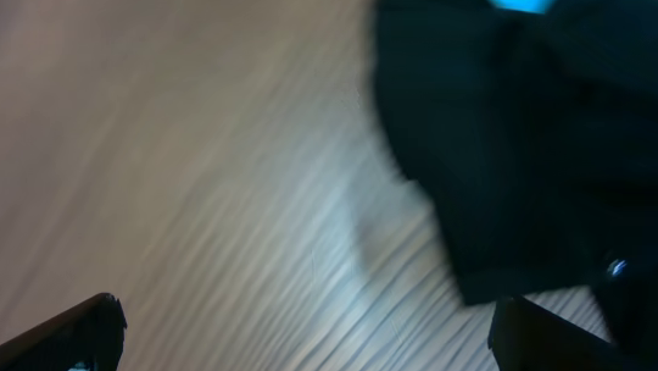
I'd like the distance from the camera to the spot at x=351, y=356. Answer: about 24.0 cm
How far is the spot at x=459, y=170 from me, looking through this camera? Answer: about 22.5 cm
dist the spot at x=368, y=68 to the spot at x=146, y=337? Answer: about 24.0 cm
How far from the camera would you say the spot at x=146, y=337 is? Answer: about 27.9 cm
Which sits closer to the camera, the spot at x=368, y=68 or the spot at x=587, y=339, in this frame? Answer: the spot at x=587, y=339
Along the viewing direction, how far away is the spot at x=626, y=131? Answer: about 19.6 cm
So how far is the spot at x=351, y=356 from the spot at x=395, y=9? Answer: about 21.0 cm
